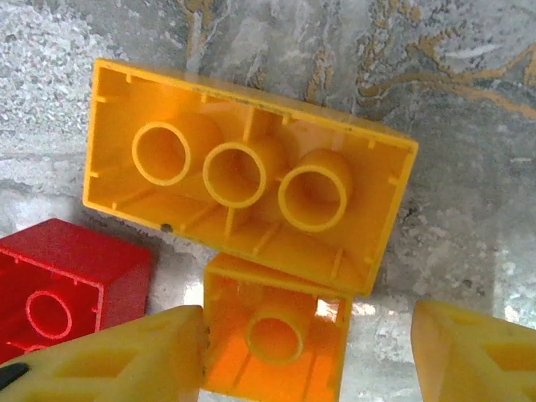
> How far is the small orange brick at (274, 344) from the end of the gripper fingers? Say it as you would aloud.
one centimetre
> Relative to the hand, does the long orange brick at (249, 184) fall on the left or right?
left
> What is the up/down distance the TCP must travel in the tool frame to align with the long orange brick at (249, 184)? Say it as you would aloud.
three centimetres up
> Report the distance the long orange brick at (249, 184) lies ahead of the fingertips along the gripper's heading. Say it as you would aloud.
one centimetre
